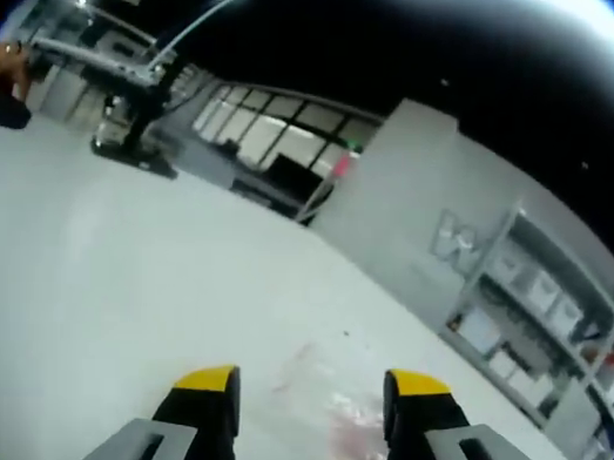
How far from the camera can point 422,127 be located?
324.8cm

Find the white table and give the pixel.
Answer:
[89,318]

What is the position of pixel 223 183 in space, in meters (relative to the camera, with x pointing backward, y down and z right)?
(-2.089, -0.419, -0.728)

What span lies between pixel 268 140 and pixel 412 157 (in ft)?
8.921

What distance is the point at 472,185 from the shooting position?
9.176 ft

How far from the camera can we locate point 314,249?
2.337 feet

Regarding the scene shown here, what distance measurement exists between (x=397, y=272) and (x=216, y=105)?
5.299 metres

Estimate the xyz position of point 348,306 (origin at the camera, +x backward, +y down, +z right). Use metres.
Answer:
(-0.405, 0.130, 0.070)

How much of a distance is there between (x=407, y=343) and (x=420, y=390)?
0.418 metres

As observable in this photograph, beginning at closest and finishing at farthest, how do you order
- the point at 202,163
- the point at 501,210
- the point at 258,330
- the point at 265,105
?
1. the point at 258,330
2. the point at 202,163
3. the point at 501,210
4. the point at 265,105

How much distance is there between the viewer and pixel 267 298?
9.81 inches

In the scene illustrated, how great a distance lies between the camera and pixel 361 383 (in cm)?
20.0

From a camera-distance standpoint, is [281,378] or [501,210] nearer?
[281,378]

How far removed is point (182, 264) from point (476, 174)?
3643 millimetres

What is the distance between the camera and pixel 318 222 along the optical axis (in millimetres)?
3628

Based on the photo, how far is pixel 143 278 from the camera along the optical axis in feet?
0.478

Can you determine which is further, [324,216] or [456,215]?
[324,216]

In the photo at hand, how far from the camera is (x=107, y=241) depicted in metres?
0.146

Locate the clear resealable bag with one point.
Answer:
(343, 417)
